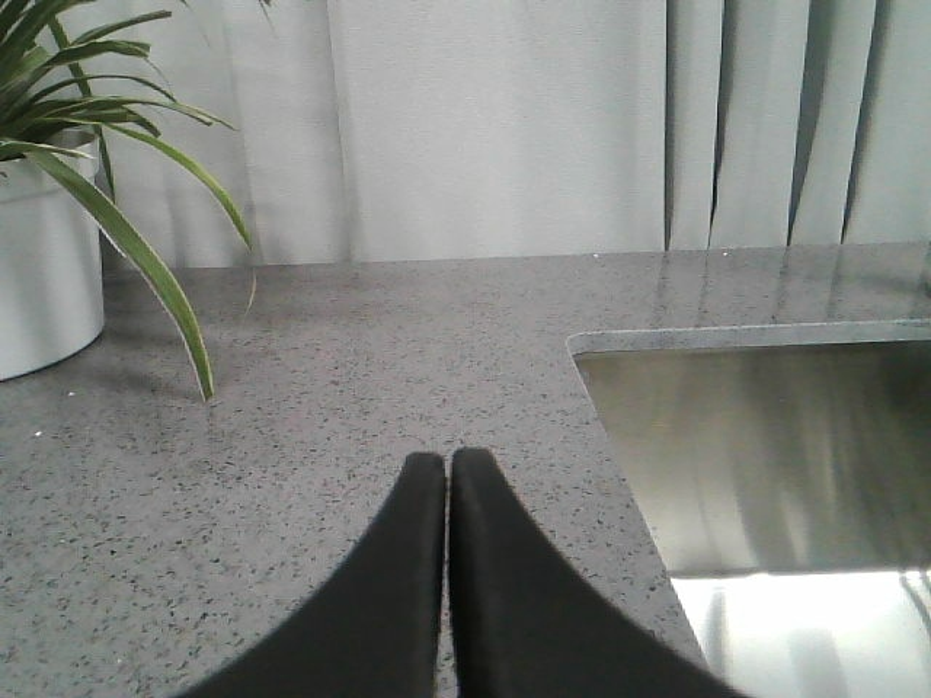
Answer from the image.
Query: I'm aiming for the white pot at (50, 247): left or right from here?
A) left B) right
Result: A) left
Query: The white pot at (50, 247): how far in front of the fingers, along the direction the hand points?
A) 32.1 cm B) 53.1 cm
Result: A) 32.1 cm
